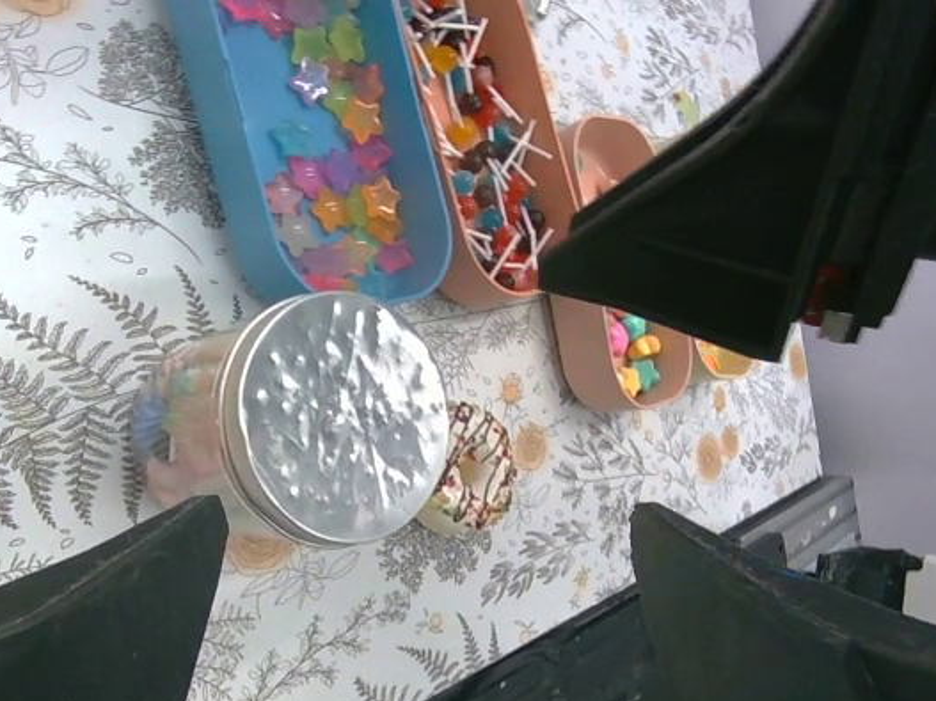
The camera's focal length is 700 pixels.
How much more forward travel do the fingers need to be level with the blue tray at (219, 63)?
210 millimetres in the pointing direction.
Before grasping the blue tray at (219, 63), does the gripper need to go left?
yes
